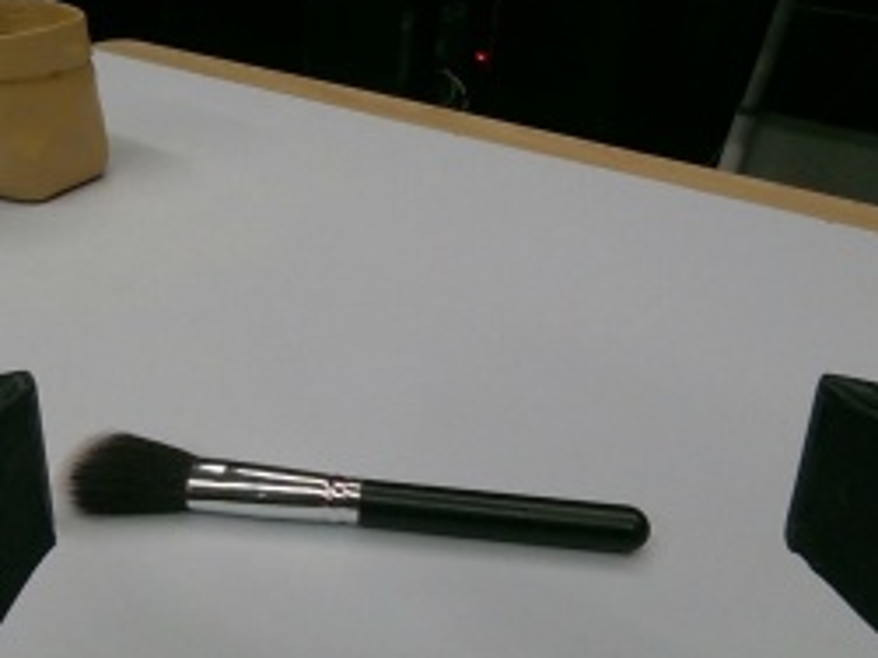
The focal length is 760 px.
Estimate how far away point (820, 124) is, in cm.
142.1
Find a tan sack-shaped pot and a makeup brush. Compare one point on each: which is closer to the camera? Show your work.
Tan sack-shaped pot: pixel (8, 64), depth ≈ 32.5 cm
Makeup brush: pixel (134, 477), depth ≈ 19.7 cm
Comparison: 19.7 < 32.5
Closer to the camera: makeup brush
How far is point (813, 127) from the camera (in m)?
1.429
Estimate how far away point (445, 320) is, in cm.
28.7
